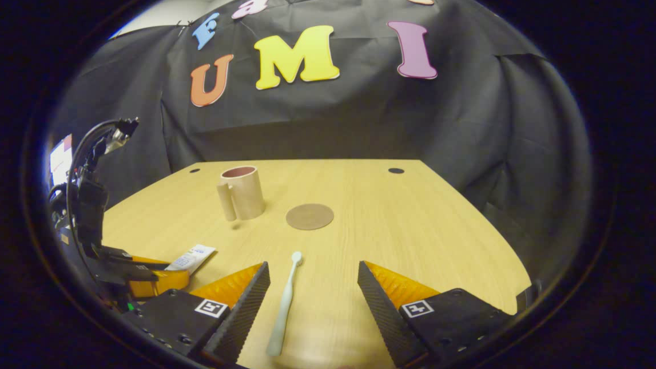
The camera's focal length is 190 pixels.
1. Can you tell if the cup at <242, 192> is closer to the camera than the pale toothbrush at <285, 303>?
no
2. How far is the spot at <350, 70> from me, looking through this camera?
roughly 56.8 cm
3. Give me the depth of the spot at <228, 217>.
roughly 29.0 cm
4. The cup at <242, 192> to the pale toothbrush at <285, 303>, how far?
roughly 23.4 cm
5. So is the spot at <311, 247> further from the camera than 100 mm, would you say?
yes
